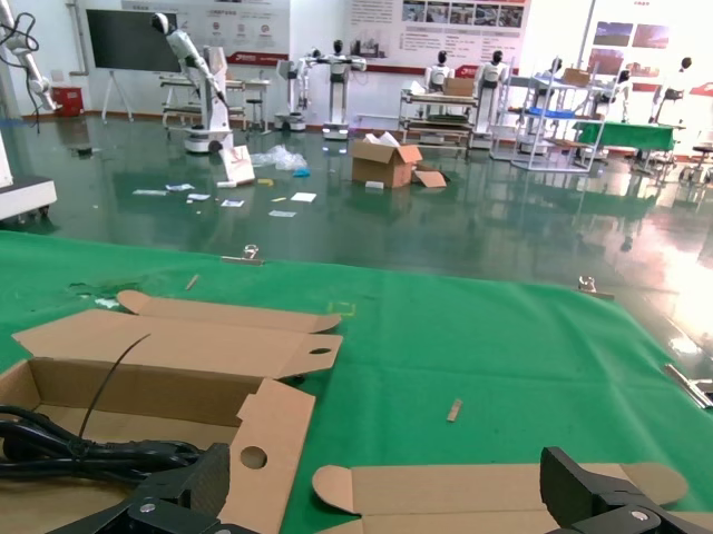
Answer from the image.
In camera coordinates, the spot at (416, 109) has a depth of 217 inches.
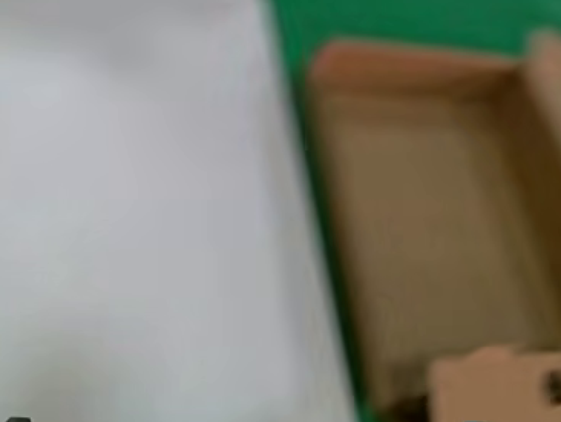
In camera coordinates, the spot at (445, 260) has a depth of 17 inches.
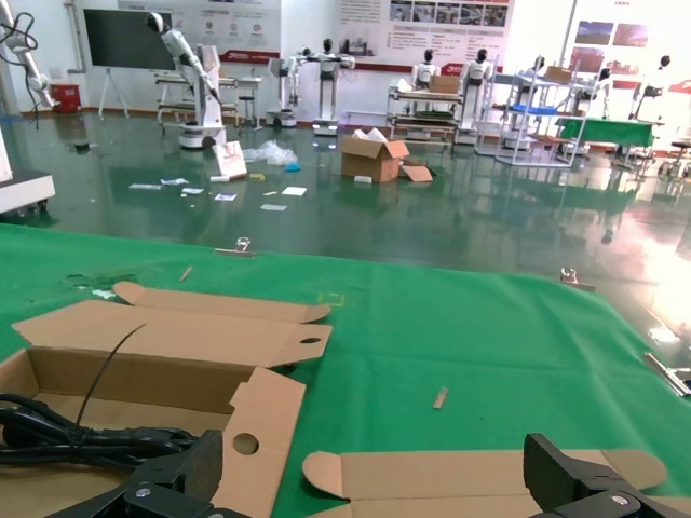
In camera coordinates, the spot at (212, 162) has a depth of 170 inches.
